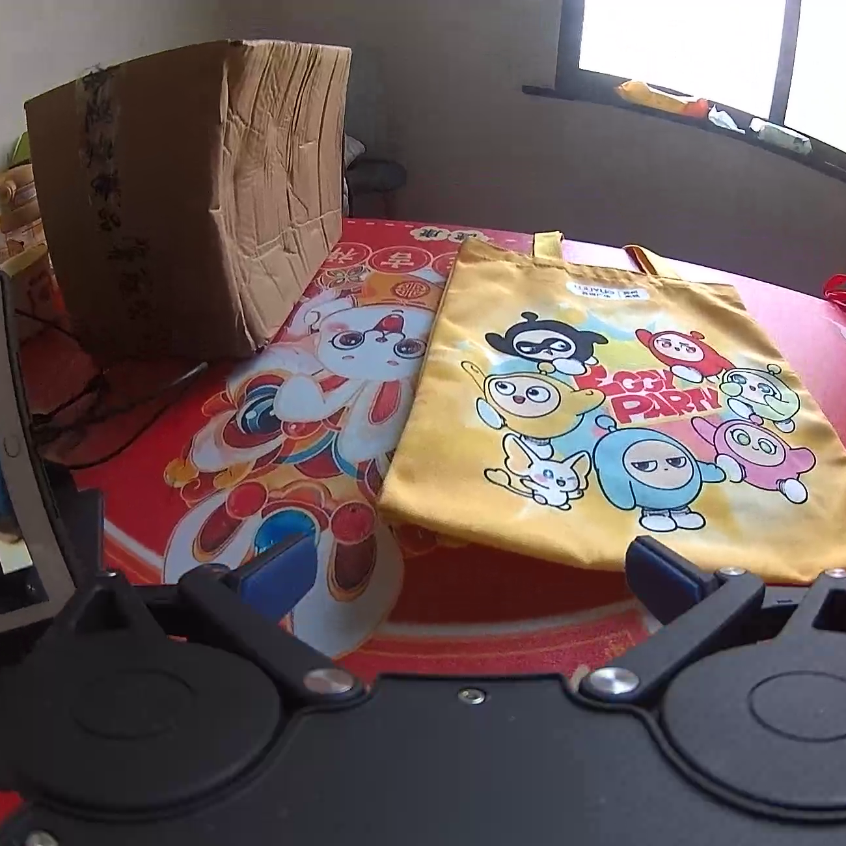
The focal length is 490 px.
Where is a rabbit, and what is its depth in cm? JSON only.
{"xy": [551, 483], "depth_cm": 28.2}
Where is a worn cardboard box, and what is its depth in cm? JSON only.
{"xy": [189, 172], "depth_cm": 24.8}
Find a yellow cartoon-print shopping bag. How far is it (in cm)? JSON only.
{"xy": [587, 409], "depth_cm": 34.1}
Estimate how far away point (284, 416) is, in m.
0.317
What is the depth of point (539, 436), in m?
0.316
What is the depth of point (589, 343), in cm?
41.3
